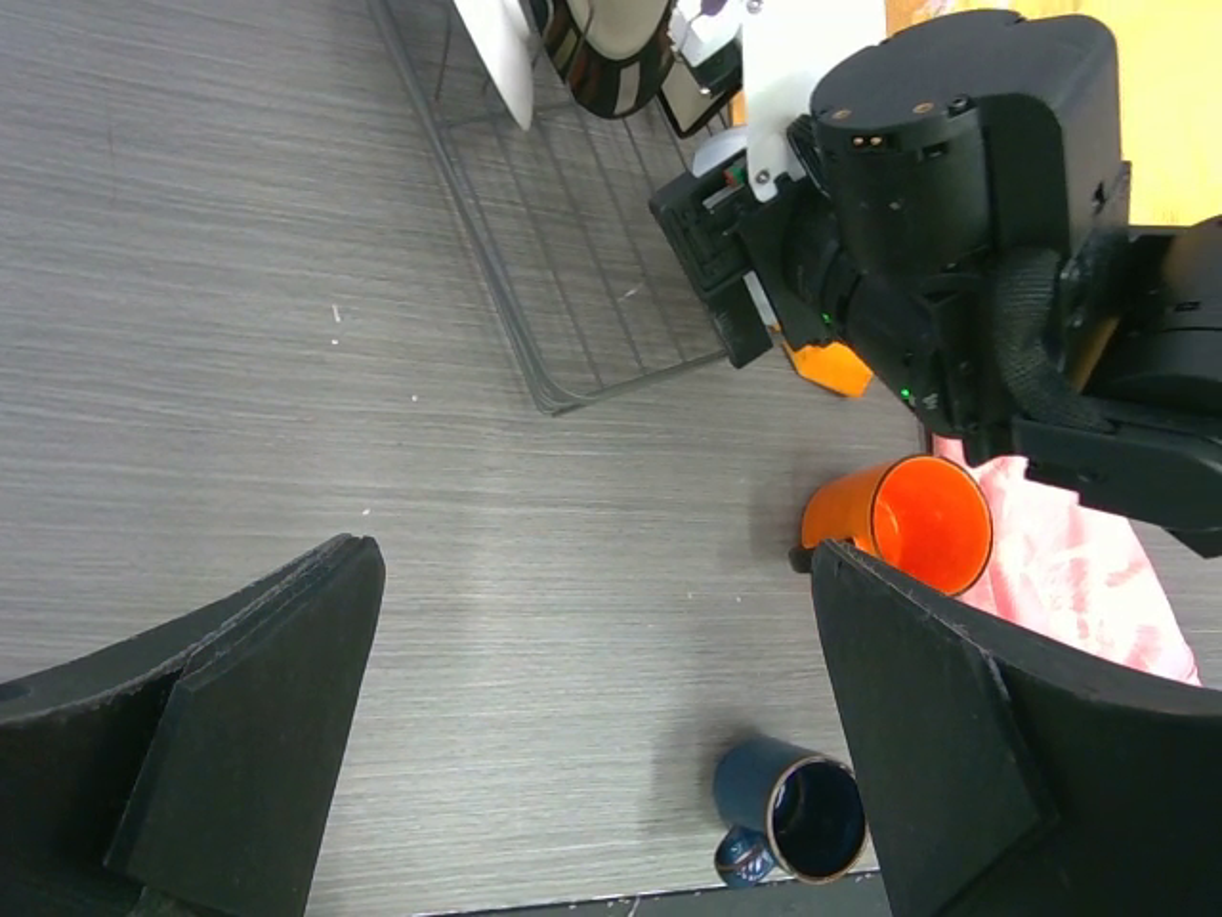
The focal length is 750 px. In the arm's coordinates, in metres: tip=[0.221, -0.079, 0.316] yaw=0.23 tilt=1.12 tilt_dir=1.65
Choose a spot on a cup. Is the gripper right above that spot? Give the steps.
Cup: at (802, 818)
Where the gripper would land: (442, 605)
Gap right in the image ≈ 0.204 m
Gap up in the image ≈ -0.122 m
Image right, in the arm's axes = (cos(yaw), sin(yaw)) = (cos(0.23), sin(0.23)) = (0.974, 0.228)
Image up, in the arm's axes = (-sin(yaw), cos(yaw)) = (-0.228, 0.974)
Move = gap right × image right + gap up × image up = 0.204 × (0.974, 0.228) + (-0.122) × (-0.228, 0.974) = (0.227, -0.072) m
Goal = tip + move = (0.221, -0.079) + (0.227, -0.072) = (0.448, -0.151) m
Distance to move = √(0.227² + (-0.072)²) = 0.238 m
Lined up (within 0.02 m)? 0.238 ≥ 0.02, so no
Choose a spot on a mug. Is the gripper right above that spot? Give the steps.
Mug: at (917, 526)
Where the gripper would land: (442, 605)
Gap right in the image ≈ 0.305 m
Gap up in the image ≈ 0.052 m
Image right, in the arm's axes = (cos(yaw), sin(yaw)) = (cos(0.23), sin(0.23)) = (0.974, 0.228)
Image up, in the arm's axes = (-sin(yaw), cos(yaw)) = (-0.228, 0.974)
Move = gap right × image right + gap up × image up = 0.305 × (0.974, 0.228) + 0.052 × (-0.228, 0.974) = (0.285, 0.120) m
Goal = tip + move = (0.221, -0.079) + (0.285, 0.120) = (0.506, 0.041) m
Distance to move = √(0.285² + 0.120²) = 0.309 m
Lined up (within 0.02 m)? 0.309 ≥ 0.02, so no
